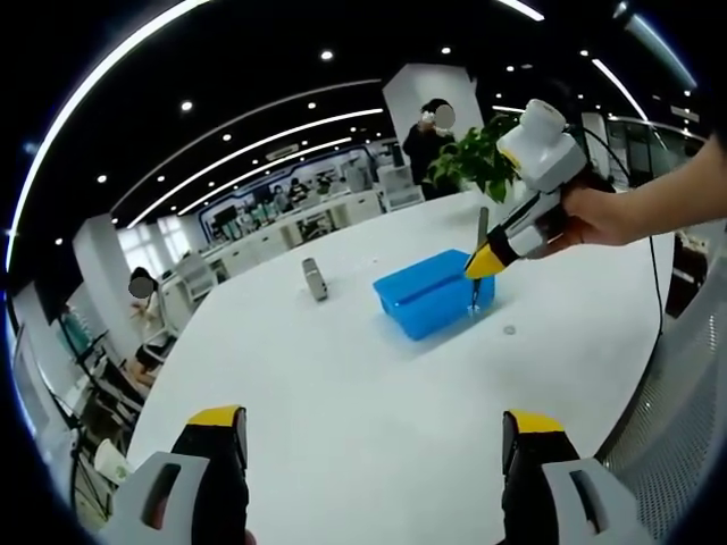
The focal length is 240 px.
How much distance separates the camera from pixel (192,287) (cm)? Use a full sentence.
In camera coordinates, pixel (192,287) has a depth of 228.5 centimetres.

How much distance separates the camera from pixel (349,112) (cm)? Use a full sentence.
In camera coordinates, pixel (349,112) has a depth of 385.8 centimetres.

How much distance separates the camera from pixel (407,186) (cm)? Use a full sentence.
In camera coordinates, pixel (407,186) has a depth of 276.3 centimetres.

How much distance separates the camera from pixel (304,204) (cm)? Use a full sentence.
In camera coordinates, pixel (304,204) has a depth of 450.7 centimetres.

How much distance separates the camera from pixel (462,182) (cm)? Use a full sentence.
In camera coordinates, pixel (462,182) has a depth of 67.4 centimetres.

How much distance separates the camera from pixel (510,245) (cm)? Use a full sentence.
In camera coordinates, pixel (510,245) has a depth of 19.5 centimetres.

